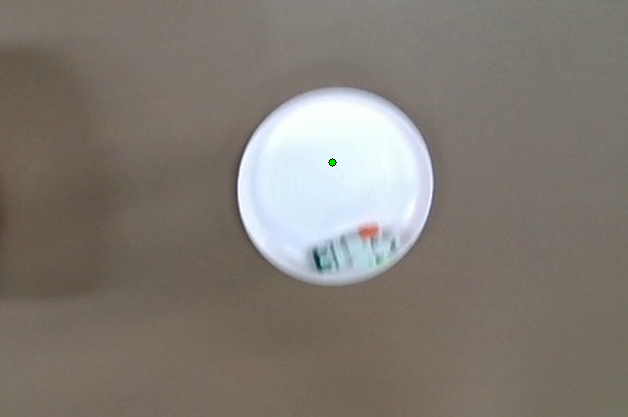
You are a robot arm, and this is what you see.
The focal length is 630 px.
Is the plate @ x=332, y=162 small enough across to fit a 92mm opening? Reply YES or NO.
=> NO.
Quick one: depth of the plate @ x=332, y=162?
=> Approx. 595mm.
